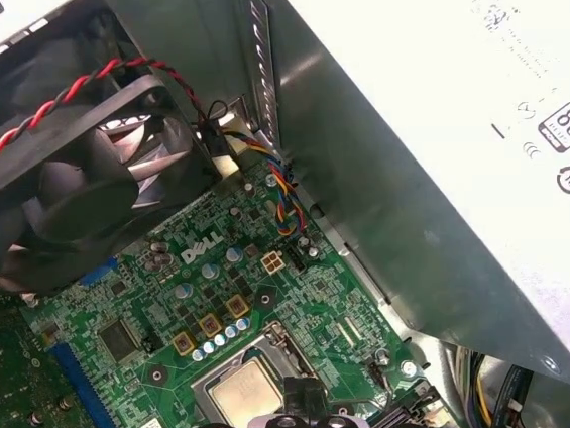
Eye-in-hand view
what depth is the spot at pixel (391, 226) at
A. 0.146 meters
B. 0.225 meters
A.
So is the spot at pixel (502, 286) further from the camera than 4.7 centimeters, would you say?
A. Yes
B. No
A.
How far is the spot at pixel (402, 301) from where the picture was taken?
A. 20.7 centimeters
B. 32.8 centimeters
A.
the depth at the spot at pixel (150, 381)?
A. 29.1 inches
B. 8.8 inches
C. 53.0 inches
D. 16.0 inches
B.
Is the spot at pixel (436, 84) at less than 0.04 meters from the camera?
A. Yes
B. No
B.
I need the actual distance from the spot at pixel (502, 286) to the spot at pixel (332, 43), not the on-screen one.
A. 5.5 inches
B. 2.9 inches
B.
